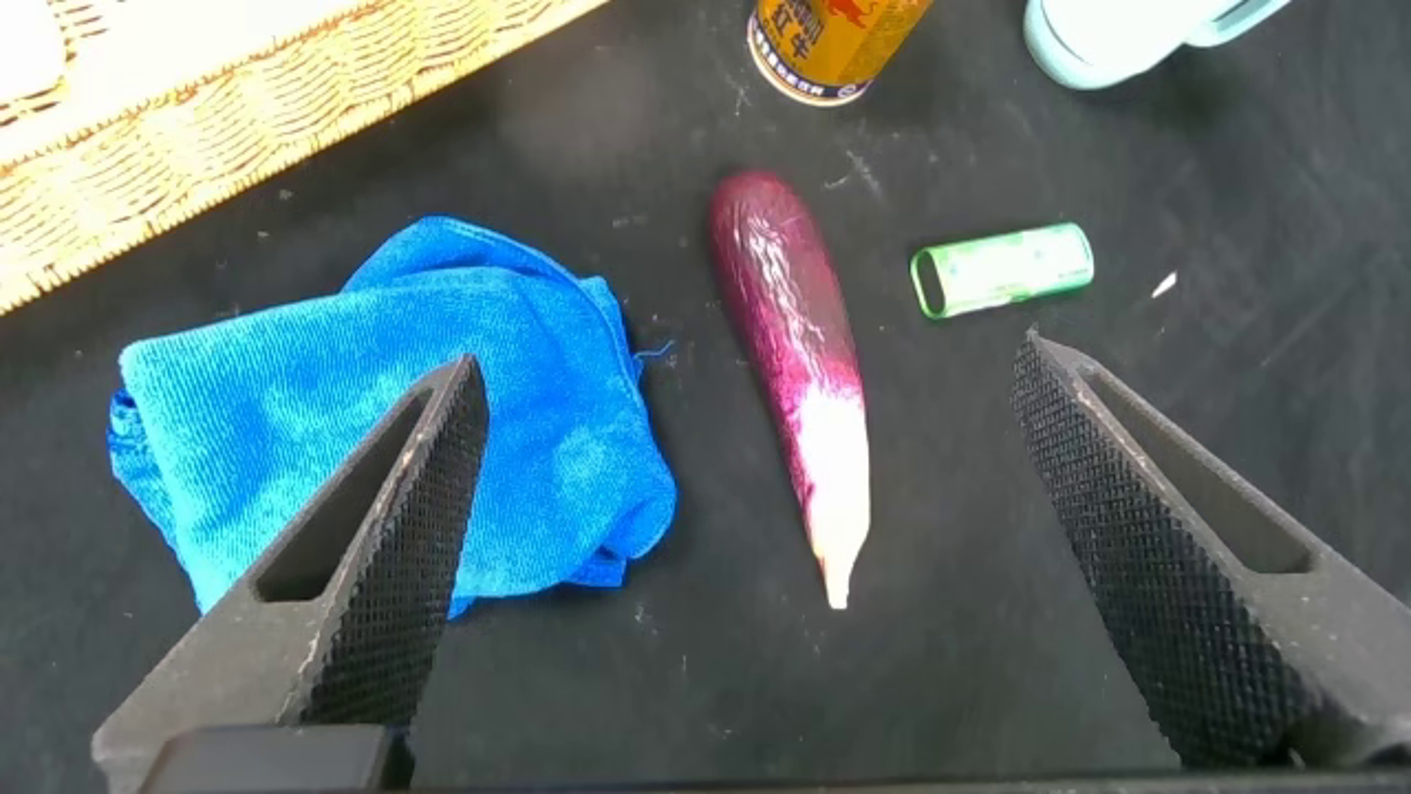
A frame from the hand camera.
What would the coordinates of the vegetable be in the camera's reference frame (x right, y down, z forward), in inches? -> (1.3, -1.7, 10.5)
